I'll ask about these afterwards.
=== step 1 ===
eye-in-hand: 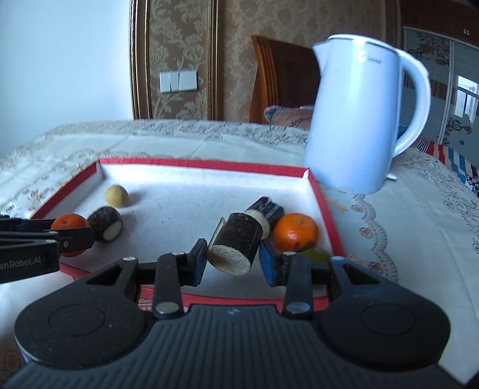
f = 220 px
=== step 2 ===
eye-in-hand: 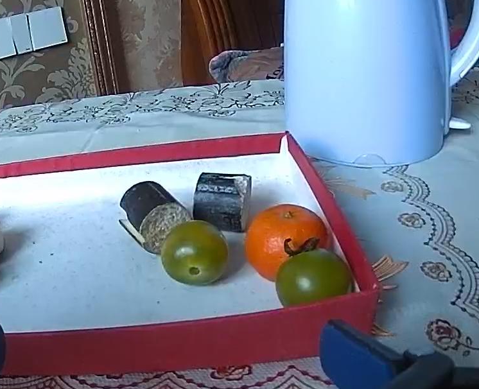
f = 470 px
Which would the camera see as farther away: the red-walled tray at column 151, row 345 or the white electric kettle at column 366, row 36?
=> the white electric kettle
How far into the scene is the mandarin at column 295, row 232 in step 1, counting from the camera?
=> 7.3 inches
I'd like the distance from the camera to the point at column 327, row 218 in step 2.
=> 10.1 inches
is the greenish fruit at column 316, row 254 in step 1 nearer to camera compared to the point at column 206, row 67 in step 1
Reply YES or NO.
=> YES
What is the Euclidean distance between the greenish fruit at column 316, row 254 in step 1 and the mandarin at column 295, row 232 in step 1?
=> 1.2 inches
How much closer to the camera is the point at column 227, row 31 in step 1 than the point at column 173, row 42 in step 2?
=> 13.7 inches
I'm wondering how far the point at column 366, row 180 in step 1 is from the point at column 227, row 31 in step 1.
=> 41.5 inches
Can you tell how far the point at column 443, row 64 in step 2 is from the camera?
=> 14.7 inches
